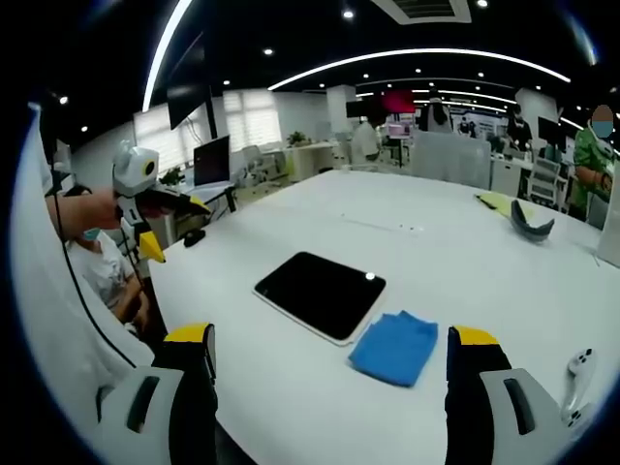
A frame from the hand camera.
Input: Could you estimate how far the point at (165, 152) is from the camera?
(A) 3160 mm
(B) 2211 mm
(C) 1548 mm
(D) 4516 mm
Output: A
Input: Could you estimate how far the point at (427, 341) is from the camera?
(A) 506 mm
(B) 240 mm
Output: B
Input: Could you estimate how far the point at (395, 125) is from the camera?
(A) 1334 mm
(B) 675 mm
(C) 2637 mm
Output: C
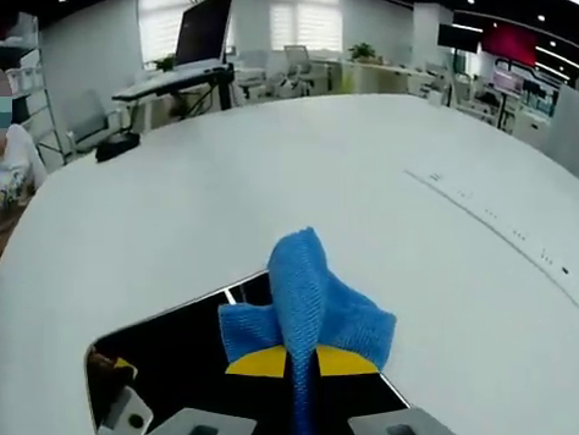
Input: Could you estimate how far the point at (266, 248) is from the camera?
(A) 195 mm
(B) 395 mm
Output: A
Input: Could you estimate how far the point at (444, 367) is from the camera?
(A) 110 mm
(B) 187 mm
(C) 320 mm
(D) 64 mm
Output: A
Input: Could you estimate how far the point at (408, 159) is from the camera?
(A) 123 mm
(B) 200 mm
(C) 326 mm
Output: C
